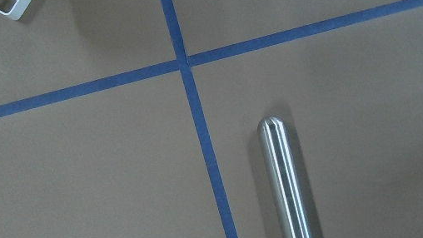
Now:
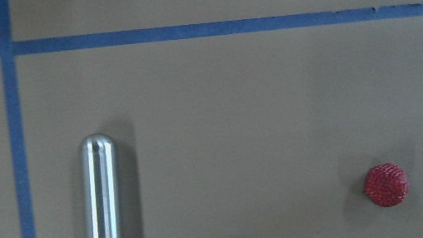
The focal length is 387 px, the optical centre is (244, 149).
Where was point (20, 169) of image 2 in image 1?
[208, 156]
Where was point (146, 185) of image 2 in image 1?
[307, 153]
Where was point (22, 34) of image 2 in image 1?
[194, 49]
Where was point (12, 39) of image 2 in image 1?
[187, 54]
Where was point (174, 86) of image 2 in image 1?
[317, 71]
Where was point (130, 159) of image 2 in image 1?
[292, 135]
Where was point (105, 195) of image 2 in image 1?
[282, 164]
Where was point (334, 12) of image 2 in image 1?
out of view
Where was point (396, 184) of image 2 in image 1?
out of view
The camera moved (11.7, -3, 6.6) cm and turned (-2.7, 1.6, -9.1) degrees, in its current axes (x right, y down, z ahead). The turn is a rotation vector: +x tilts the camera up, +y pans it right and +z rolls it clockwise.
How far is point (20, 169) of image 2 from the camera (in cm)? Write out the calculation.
Match in image 1: (208, 156)
Lens distortion: small
Corrected for the turn = (208, 156) rotated by (2.7, -1.6, 9.1) degrees = (198, 131)
Shift in x = 198 - 20 = 178 px
Pixels from centre = 198 - 244 = -46 px
Depth = (focal length · move right - pixels from centre · move ahead) / shift = (387 · 11.7 - (-46) · 6.6) / 178 = (4527.9 - (-303.6)) / 178 = 4831.5 / 178 = 27.1 cm
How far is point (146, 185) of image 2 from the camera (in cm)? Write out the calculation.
Match in image 1: (307, 153)
Lens distortion: small
Corrected for the turn = (307, 153) rotated by (2.7, -1.6, 9.1) degrees = (296, 144)
Shift in x = 296 - 146 = 150 px
Pixels from centre = 296 - 244 = 52 px
Depth = (focal length · move right - pixels from centre · move ahead) / shift = (387 · 11.7 - 52 · 6.6) / 150 = (4527.9 - 343.2) / 150 = 4184.7 / 150 = 27.9 cm
